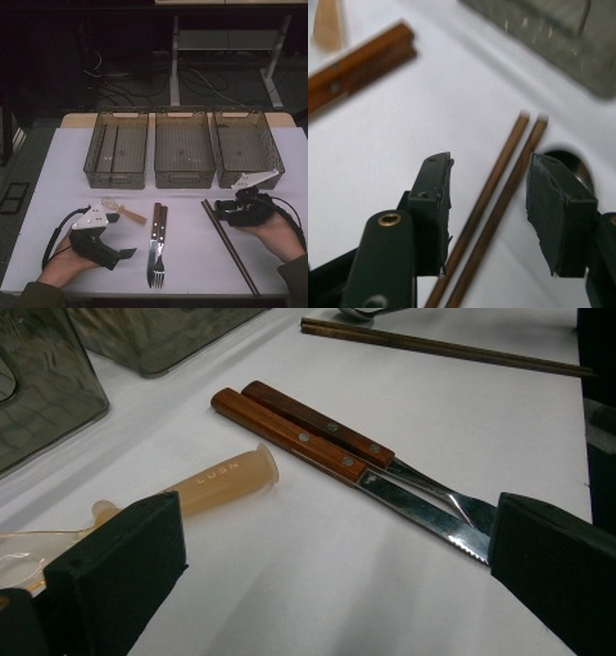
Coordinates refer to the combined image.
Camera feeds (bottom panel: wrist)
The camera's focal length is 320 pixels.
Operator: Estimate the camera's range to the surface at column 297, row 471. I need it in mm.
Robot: 169 millimeters
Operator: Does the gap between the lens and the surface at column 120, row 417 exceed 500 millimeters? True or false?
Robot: false
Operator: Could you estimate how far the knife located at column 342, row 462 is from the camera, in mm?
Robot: 162 millimeters
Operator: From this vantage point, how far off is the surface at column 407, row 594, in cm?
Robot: 13.3 centimeters
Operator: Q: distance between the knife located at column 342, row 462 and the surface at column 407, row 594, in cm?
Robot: 6.9 centimeters
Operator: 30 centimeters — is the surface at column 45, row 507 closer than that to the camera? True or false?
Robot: true
